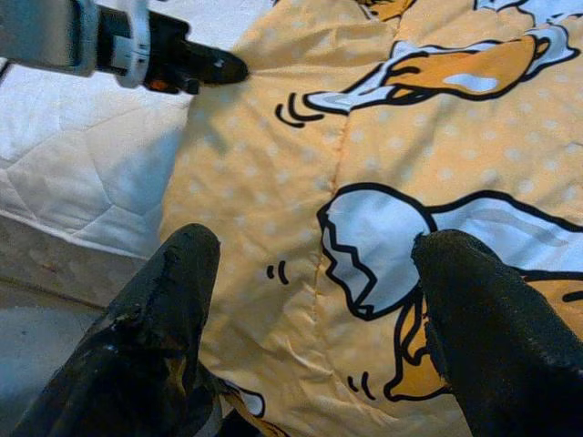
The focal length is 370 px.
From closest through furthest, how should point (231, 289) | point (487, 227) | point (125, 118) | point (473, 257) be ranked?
point (473, 257) → point (487, 227) → point (231, 289) → point (125, 118)

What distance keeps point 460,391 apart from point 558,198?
23.4 cm

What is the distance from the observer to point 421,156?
27.8 centimetres

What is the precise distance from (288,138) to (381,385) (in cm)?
21.3

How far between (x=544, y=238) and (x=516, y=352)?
0.230m

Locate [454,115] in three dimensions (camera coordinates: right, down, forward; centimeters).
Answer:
(12.6, -7.7, 28.3)

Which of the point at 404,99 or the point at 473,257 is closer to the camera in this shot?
the point at 473,257

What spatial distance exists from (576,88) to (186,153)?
33.2cm

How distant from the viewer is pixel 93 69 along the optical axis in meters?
0.265

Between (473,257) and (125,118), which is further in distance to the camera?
(125,118)

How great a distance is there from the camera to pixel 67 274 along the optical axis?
534 millimetres

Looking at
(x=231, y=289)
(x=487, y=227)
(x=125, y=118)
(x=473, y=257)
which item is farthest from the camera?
(x=125, y=118)

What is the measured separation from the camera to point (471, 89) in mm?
296

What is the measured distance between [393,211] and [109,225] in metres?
0.298

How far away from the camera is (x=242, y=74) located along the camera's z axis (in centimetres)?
34.8

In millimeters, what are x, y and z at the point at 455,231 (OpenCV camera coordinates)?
(43, 4, 94)

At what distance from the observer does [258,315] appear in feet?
1.086

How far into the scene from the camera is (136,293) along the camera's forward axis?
0.067m

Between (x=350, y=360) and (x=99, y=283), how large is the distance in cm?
38.1

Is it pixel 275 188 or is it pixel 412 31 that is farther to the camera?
pixel 412 31

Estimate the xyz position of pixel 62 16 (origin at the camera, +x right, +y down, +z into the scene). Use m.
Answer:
(-0.144, -0.125, 0.232)

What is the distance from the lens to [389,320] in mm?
285

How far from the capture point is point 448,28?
369 mm
